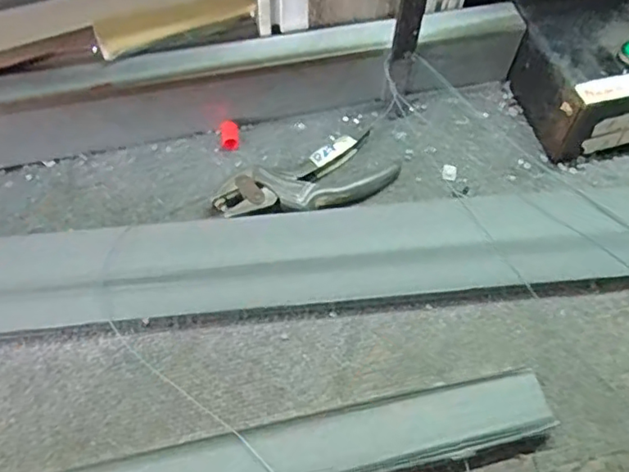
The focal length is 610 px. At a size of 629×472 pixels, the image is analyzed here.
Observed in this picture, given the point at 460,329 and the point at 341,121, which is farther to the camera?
the point at 341,121

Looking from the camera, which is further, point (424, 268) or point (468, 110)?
point (468, 110)

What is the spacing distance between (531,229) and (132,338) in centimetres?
36.3

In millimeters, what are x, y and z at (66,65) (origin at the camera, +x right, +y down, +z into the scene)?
(-232, -160, 570)

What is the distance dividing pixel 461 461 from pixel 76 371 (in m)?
0.310

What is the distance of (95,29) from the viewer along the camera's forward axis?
1.845 ft

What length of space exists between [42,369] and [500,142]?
48.2 centimetres

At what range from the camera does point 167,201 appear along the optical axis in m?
0.579

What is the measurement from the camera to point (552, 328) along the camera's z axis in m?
0.524

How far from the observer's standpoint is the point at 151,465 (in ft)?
1.419

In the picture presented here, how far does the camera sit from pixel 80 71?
1.848 feet

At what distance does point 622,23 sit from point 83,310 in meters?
0.586

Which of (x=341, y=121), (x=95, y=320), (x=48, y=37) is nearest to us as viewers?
(x=95, y=320)

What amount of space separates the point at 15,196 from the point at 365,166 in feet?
1.124

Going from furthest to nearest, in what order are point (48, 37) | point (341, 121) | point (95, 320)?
point (341, 121), point (48, 37), point (95, 320)

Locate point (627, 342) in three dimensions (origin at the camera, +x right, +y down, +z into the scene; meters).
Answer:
(0.270, 0.091, 0.525)

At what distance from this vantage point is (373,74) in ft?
2.047

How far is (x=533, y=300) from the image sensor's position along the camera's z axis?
53.5 cm

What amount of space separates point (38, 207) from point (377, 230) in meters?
0.321

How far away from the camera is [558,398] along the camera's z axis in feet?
1.592

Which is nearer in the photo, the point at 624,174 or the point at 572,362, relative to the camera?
the point at 572,362

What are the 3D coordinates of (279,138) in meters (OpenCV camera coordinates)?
(-0.036, -0.102, 0.634)

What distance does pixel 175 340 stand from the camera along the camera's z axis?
507 mm
